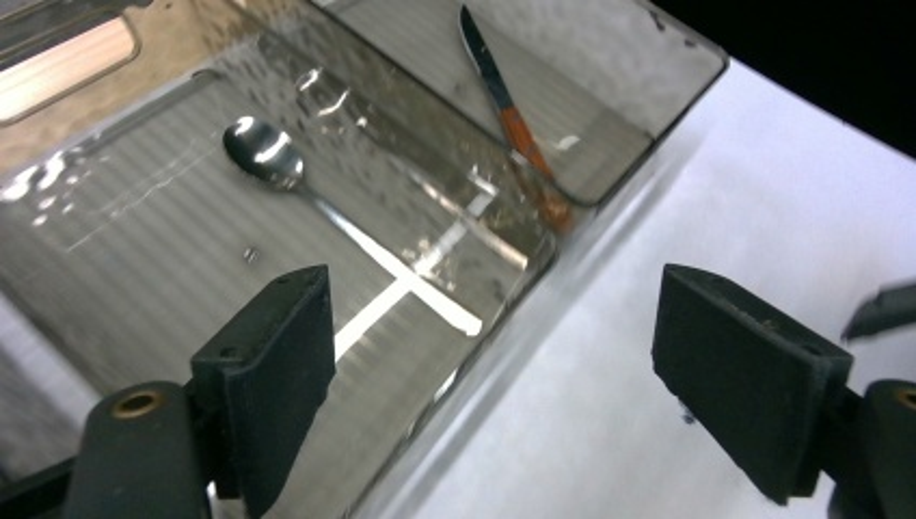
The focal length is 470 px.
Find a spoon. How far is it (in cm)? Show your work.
Position in the image: (271, 163)
Endpoints: (227, 128), (304, 176)
Apparent size = √((304 - 227)² + (176 - 128)²) = 91 px
Actual size ≈ 5.0 cm
Depth = focal length × actual size / apparent size = 470 × 5.0 / 91 = 25.8 cm
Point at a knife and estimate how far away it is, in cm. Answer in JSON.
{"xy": [504, 91], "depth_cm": 33.0}
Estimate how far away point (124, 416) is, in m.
0.06
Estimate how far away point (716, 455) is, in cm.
24.6
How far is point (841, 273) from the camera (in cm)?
30.9
